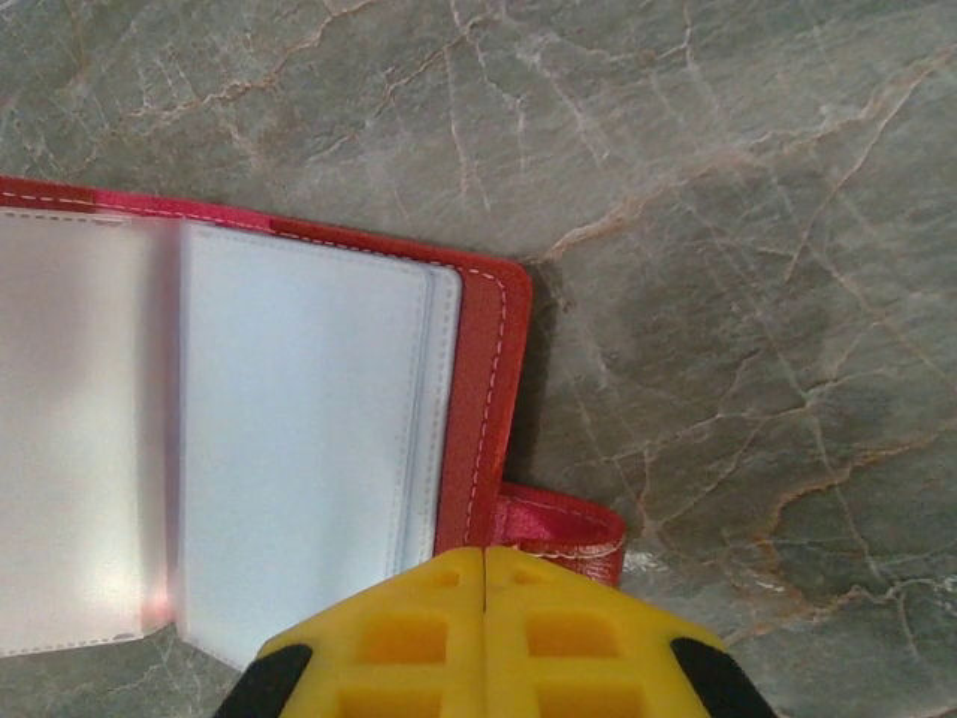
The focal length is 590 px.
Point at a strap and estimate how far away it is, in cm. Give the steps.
Pixel: (561, 527)
Opposite edges: (496, 506), (624, 552)
Span in pixels = sqrt((624 - 496)^2 + (552 - 506)^2) = 136 px
Actual span ≈ 2.5 cm
Distance from the camera = focal length * actual span / span in pixels = 590 * 2.5 / 136 = 10.8 cm
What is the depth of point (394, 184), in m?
0.111
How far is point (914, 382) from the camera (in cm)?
8.6
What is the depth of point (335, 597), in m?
0.116
